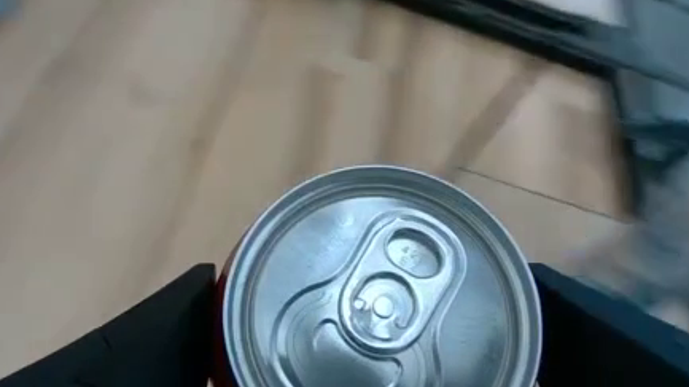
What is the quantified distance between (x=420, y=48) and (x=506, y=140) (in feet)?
0.427

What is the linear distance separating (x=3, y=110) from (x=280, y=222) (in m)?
0.365

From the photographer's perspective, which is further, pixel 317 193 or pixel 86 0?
pixel 86 0

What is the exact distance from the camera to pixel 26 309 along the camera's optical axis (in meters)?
0.305

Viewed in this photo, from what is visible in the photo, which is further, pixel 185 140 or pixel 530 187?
pixel 530 187

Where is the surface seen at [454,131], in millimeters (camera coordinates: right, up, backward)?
(102, 58, -491)

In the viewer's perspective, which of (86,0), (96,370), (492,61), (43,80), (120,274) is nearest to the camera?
(96,370)

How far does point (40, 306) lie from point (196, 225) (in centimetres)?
10.9

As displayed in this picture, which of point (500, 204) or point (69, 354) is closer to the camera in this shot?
point (69, 354)

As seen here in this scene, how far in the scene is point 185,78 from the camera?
1.410 feet

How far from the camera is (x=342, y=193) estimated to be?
0.099 metres

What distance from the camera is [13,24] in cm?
40.7

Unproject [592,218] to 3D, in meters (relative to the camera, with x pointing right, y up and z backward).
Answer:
(0.198, -0.020, -0.420)

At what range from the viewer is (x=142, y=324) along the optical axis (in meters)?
0.076

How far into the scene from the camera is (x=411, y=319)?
0.294ft

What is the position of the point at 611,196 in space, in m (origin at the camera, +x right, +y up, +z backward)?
(0.257, -0.003, -0.506)

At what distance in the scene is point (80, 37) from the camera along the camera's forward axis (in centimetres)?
42.0

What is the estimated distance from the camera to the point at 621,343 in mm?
74

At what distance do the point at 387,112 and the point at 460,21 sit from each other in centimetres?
17.6

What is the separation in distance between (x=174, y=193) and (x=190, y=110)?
0.259 ft

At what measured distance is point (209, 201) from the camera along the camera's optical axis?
0.378 meters

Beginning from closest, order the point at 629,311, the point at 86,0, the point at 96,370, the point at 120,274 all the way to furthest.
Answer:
the point at 96,370 < the point at 629,311 < the point at 120,274 < the point at 86,0

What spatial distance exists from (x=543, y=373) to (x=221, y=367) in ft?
0.188
